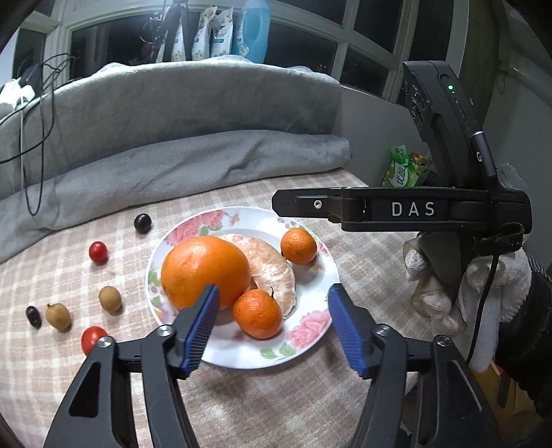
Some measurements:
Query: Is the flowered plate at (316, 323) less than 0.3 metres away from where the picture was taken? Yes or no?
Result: yes
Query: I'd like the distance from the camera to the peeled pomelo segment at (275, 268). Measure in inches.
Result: 7.7 inches
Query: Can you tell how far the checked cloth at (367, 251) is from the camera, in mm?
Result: 277 millimetres
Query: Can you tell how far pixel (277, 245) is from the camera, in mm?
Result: 242 millimetres
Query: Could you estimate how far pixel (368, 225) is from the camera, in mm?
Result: 85 millimetres
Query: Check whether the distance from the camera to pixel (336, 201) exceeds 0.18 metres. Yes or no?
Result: no
